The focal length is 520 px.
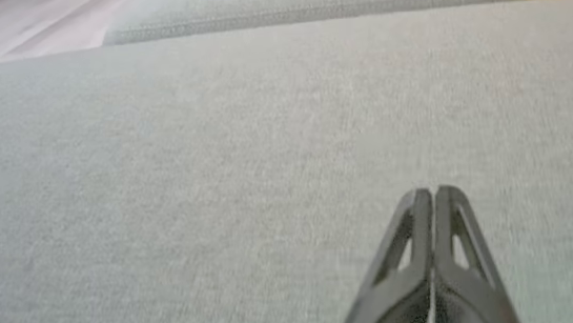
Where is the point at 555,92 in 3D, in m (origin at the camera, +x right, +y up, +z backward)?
(0.145, 0.039, -0.260)

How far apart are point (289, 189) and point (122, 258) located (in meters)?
0.076

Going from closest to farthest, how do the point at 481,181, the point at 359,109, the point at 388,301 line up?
1. the point at 388,301
2. the point at 481,181
3. the point at 359,109

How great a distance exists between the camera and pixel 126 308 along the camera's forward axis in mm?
226

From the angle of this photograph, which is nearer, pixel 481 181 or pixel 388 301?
pixel 388 301

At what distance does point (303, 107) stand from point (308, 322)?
0.149m

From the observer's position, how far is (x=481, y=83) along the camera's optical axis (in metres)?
0.286

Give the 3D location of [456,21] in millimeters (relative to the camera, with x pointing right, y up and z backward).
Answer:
(129, 109, -383)

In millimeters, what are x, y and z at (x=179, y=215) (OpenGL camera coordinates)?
(-47, -25, -261)

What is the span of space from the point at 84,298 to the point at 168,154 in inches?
3.68

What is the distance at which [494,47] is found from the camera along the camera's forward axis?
32.2 centimetres

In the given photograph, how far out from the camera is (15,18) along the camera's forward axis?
2.455 metres

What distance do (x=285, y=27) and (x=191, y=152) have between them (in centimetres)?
20.6

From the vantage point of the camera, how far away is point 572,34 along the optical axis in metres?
0.315

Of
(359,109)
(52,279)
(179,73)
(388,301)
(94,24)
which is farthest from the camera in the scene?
(94,24)

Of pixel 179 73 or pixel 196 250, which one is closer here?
pixel 196 250

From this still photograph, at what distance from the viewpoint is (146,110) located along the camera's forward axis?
1.177ft

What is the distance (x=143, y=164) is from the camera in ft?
1.001

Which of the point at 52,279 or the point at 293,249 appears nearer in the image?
the point at 293,249

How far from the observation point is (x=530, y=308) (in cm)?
16.7

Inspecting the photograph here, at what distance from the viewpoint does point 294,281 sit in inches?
8.23

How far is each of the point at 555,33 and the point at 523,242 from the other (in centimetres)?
20.3

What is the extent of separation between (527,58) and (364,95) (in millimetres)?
105
